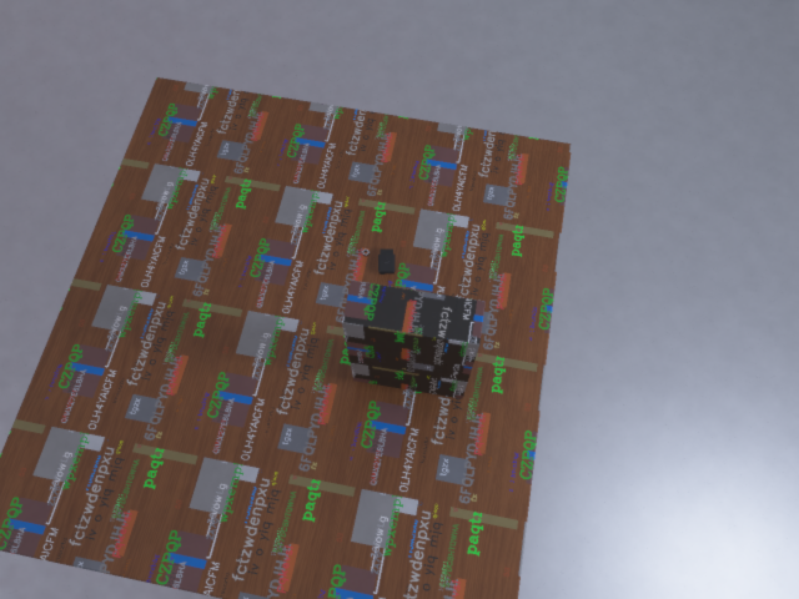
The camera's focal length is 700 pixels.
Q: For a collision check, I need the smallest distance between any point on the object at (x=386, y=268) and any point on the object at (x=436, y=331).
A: Approx. 11 centimeters.
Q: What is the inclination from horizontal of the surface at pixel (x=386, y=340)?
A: Approx. 90°.
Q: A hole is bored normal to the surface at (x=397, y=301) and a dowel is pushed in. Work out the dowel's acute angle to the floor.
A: Approx. 90°.
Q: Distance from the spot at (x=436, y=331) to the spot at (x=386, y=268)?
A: Approx. 29 centimeters.
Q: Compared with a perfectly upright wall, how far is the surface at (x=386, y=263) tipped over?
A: Approx. 89°.
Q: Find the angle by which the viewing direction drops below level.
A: Approx. 67°.
